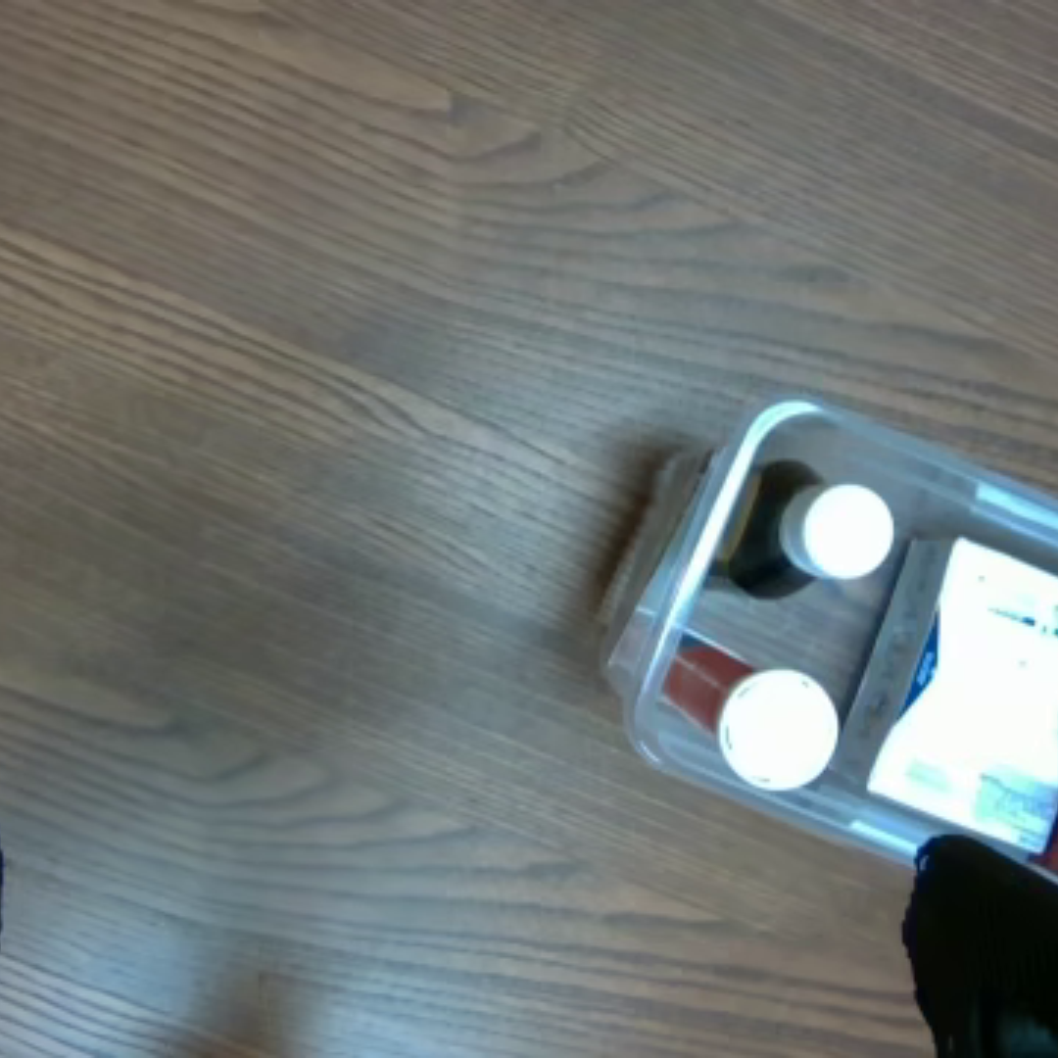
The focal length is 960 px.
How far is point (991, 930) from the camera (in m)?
0.08
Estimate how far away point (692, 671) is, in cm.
31.0
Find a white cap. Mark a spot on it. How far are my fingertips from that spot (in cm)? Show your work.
Where the fingertips would meet: at (441, 869), depth ≈ 9.5 cm
White cap: at (777, 724), depth ≈ 27.0 cm
Forward = object depth − fingertip depth = 27.0 − 9.5 = 17.5 cm
Right of the fingertips ≈ 9.3 cm
Down from the fingertips ≈ 2.1 cm
Total distance = √(forward² + right² + down²) = √(17.5² + 9.3² + 2.1²) = 19.9 cm
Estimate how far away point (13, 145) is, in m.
0.38
